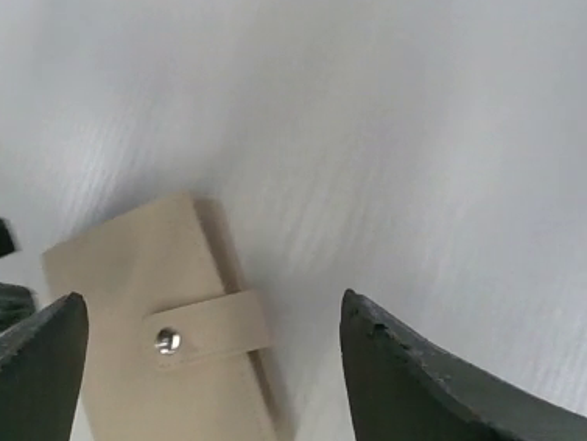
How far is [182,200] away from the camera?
0.763ft

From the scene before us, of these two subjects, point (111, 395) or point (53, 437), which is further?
point (111, 395)

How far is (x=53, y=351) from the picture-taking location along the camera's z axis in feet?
0.373

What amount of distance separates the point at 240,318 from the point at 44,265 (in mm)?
91

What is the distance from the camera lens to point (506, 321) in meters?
0.219

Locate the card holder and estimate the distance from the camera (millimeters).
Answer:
(182, 430), 224 millimeters

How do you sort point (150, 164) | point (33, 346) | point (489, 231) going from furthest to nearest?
point (150, 164) → point (489, 231) → point (33, 346)

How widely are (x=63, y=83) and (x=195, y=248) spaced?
0.101 metres

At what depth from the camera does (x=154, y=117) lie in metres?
0.250

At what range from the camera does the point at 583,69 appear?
0.217m

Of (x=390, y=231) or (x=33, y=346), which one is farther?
(x=390, y=231)

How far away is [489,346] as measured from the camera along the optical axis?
220 mm

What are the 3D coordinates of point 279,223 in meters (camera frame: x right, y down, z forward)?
(-0.006, 0.001, 0.237)

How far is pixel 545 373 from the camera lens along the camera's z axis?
8.49 inches

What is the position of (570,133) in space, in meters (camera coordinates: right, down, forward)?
(0.093, -0.030, 0.217)

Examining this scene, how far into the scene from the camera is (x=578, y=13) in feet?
0.713

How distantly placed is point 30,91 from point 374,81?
15.1 centimetres

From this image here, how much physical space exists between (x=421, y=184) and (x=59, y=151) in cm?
15.3
